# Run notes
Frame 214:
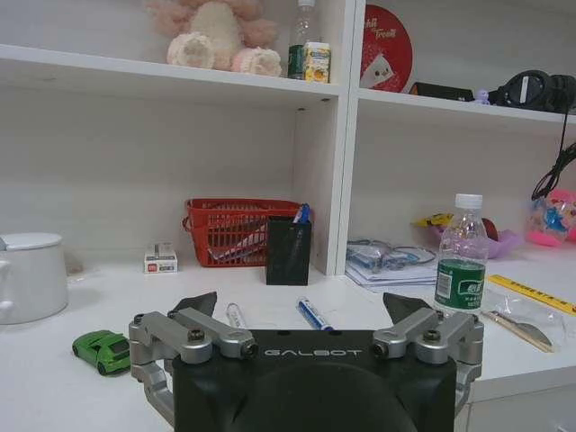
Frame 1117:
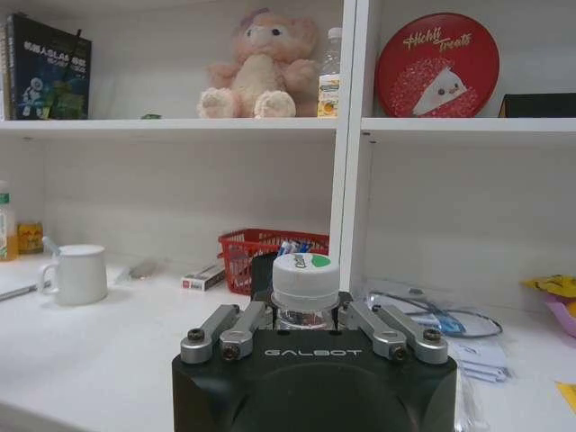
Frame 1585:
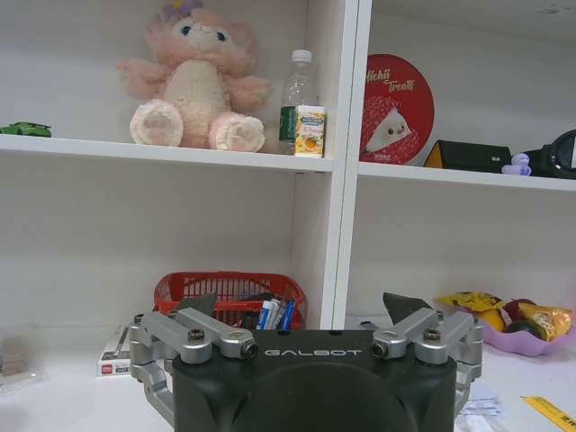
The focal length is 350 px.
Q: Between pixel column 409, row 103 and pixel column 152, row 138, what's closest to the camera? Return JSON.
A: {"result": "pixel column 152, row 138"}
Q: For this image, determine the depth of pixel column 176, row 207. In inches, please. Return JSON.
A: {"result_in": 27.3}
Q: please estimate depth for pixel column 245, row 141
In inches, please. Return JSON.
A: {"result_in": 20.0}
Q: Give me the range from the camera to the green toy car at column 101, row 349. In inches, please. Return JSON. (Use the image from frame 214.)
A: {"result_in": 13.2}
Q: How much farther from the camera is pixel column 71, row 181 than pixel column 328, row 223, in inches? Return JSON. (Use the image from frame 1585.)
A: {"result_in": 5.7}
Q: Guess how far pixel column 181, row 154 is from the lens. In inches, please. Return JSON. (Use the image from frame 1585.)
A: {"result_in": 18.0}
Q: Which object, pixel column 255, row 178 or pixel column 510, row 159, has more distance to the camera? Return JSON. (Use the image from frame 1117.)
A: {"result": "pixel column 255, row 178"}
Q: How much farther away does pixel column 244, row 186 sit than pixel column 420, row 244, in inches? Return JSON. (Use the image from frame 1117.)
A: {"result_in": 4.5}
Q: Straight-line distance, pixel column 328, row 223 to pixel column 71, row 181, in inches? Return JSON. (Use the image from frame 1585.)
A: {"result_in": 19.2}
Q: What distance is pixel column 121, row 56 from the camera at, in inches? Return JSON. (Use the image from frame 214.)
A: {"result_in": 28.0}
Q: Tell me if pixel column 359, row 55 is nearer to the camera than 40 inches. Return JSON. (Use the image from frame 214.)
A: {"result": true}
